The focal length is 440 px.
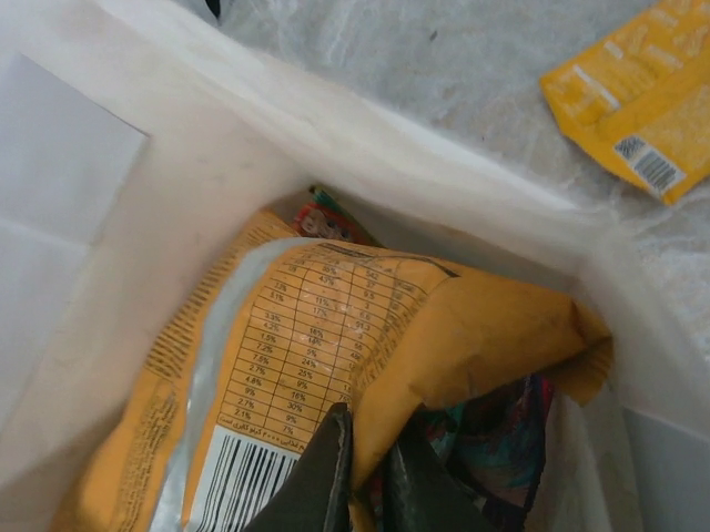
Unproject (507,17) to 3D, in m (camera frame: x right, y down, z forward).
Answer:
(0.125, -0.210, 0.362)

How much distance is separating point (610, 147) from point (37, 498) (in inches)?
13.96

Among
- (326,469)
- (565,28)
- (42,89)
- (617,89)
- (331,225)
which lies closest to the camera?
(326,469)

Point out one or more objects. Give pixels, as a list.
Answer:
- dark packet [494, 432]

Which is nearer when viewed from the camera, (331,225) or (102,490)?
(102,490)

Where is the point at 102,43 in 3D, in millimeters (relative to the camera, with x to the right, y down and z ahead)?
(-66, -58, 111)

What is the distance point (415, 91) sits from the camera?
37.4cm

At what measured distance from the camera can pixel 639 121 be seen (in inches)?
11.20

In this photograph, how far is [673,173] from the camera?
261 millimetres

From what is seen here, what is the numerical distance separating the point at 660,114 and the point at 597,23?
0.104 metres

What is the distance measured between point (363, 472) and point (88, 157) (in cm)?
13.6

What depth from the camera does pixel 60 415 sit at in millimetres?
156

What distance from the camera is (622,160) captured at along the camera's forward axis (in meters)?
0.283

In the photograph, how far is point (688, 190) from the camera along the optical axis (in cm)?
27.6

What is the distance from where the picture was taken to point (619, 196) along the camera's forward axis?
0.291 m

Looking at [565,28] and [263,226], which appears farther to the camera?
[565,28]

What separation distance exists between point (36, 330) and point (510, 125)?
0.322 meters

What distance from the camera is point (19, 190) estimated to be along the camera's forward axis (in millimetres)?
140
